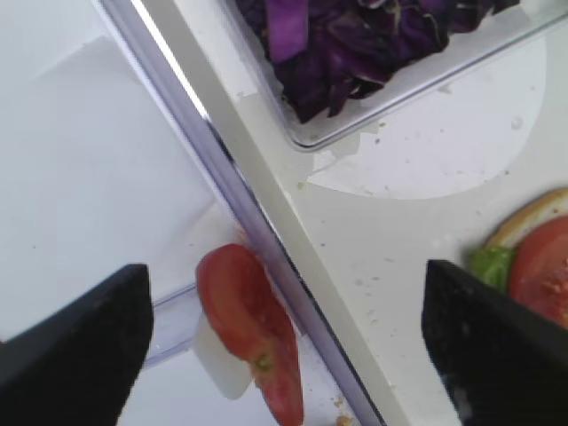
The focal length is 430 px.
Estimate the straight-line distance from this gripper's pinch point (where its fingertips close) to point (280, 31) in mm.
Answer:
102

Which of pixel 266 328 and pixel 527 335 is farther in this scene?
pixel 266 328

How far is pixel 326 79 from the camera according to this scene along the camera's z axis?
0.181 metres

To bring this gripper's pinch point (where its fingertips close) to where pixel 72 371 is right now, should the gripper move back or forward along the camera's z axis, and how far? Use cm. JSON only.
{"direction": "back", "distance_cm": 4.1}

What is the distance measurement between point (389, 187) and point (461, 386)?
0.131m

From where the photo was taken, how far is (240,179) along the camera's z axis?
0.725 feet

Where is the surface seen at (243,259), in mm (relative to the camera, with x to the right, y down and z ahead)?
(-18, 30, 192)

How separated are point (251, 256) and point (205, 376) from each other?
10.3 cm

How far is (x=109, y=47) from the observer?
0.199 meters

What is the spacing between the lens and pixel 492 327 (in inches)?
3.37

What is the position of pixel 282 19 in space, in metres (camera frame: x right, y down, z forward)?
(-0.001, -0.066, 0.167)

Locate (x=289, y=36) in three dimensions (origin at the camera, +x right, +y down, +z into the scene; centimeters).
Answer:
(0.2, -6.0, 16.9)

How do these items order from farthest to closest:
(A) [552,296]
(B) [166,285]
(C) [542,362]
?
1. (B) [166,285]
2. (A) [552,296]
3. (C) [542,362]

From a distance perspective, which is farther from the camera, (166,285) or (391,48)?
(166,285)

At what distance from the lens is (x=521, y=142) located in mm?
213

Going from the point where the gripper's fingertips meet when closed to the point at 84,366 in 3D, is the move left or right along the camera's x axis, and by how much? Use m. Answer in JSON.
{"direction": "left", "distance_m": 0.040}

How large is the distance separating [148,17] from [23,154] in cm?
9.3

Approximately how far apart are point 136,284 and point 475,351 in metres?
0.079

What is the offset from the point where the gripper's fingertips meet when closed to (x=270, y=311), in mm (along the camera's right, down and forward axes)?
(-8, 30, 90)

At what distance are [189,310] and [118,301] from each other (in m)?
0.154

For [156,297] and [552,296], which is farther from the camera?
[156,297]

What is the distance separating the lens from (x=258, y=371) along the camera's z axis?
194 millimetres

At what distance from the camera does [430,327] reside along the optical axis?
11.5 cm

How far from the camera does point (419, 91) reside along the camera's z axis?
0.205 m

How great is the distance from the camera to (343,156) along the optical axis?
216mm

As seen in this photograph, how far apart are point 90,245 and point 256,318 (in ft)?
0.335

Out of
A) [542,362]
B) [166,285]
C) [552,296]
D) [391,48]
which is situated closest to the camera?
[542,362]
